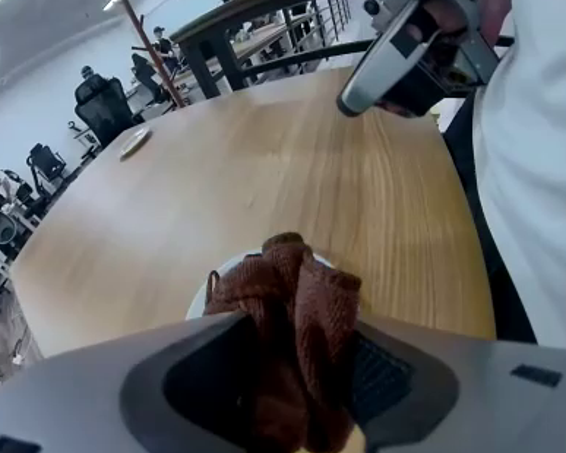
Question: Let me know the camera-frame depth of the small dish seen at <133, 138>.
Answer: 26.5 in

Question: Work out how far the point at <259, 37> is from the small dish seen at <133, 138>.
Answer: 53.7 in

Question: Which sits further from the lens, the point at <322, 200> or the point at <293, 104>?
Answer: The point at <293, 104>

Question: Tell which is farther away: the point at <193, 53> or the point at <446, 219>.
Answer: The point at <193, 53>

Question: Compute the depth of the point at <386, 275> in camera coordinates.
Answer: 6.4 in

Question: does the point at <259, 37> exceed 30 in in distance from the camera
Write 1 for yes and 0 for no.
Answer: 1

